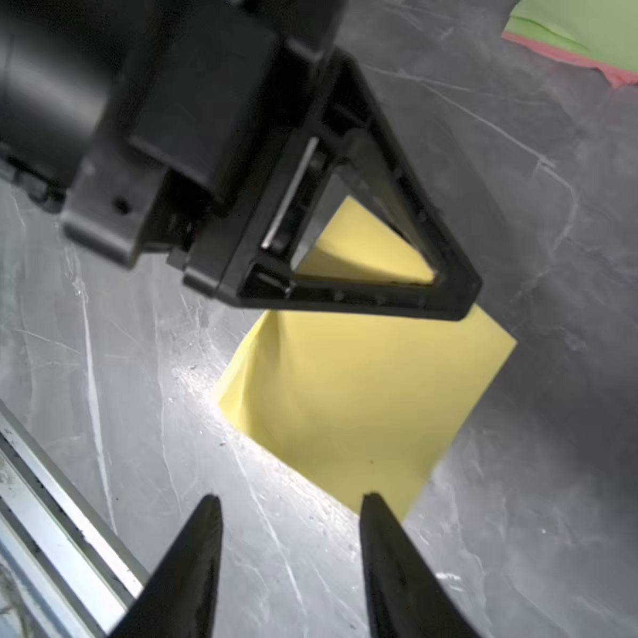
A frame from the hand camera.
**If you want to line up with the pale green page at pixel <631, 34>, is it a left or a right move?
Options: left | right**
right

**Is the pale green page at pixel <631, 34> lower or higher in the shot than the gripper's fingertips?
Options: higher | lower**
higher

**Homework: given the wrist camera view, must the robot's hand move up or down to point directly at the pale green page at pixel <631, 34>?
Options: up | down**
up

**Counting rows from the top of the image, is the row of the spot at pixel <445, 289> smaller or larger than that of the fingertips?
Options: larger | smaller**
smaller

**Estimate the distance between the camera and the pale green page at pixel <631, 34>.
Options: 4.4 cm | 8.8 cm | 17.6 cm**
17.6 cm

